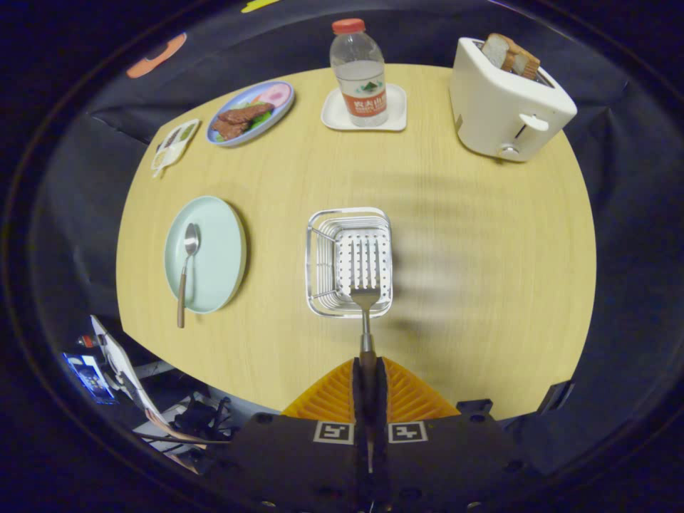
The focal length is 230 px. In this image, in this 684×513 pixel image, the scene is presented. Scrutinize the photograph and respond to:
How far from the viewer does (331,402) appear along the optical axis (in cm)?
8.5

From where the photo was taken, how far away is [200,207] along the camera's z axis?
0.35m

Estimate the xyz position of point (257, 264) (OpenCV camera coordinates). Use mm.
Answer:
(-125, 13, 323)

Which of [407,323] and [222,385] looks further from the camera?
[222,385]

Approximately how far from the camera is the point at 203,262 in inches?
13.60

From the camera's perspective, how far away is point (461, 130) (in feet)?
0.79

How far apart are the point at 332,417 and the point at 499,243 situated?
0.961 ft

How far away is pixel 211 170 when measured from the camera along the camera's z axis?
0.38 meters

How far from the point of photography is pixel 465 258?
258 millimetres

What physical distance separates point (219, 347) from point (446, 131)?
1.815 feet

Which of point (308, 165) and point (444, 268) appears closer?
point (444, 268)

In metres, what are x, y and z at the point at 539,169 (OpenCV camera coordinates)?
(0.314, -0.170, 0.240)

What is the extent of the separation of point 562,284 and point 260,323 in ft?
1.51

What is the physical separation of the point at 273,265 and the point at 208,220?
0.546 ft

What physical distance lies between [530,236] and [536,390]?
11.68 inches

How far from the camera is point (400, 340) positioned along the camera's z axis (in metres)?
0.27

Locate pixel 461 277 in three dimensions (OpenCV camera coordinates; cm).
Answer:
(14.7, 3.0, 25.7)

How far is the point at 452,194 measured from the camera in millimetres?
272

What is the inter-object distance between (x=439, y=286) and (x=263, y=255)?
24.5 cm

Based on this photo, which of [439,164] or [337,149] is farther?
[337,149]

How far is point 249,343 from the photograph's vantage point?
0.32m
